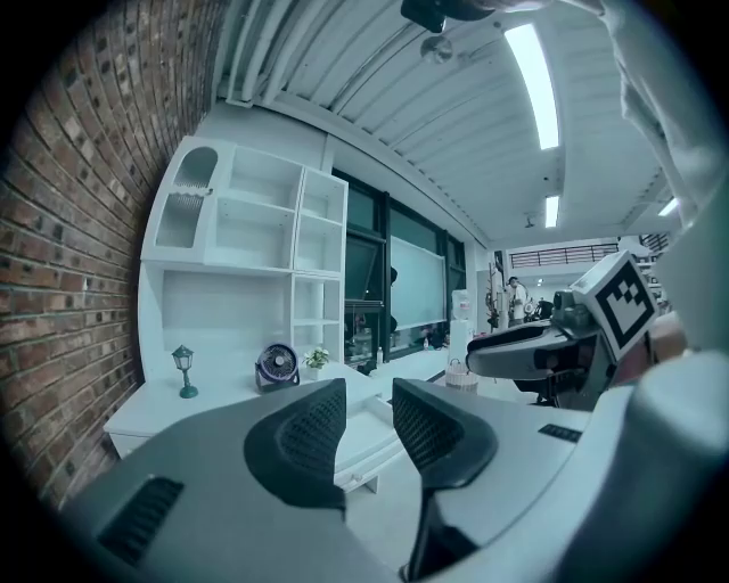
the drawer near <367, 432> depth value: 55 centimetres
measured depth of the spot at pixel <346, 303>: 169 centimetres
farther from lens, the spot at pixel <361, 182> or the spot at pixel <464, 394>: the spot at pixel <361, 182>
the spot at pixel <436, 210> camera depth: 250 centimetres
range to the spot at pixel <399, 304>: 221 centimetres
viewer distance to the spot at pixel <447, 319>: 294 centimetres
